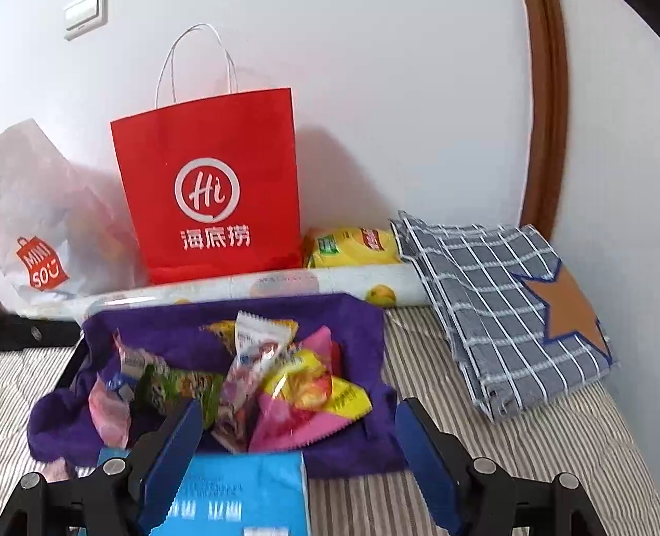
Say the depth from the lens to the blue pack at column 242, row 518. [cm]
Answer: 13.4 cm
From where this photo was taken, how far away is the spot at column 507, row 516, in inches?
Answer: 1.9 in
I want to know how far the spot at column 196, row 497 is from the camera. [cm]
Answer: 14.1 cm
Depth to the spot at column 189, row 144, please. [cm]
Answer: 33.3 cm
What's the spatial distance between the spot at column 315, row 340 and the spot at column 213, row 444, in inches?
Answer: 5.0 in
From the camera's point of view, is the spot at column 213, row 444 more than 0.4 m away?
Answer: no
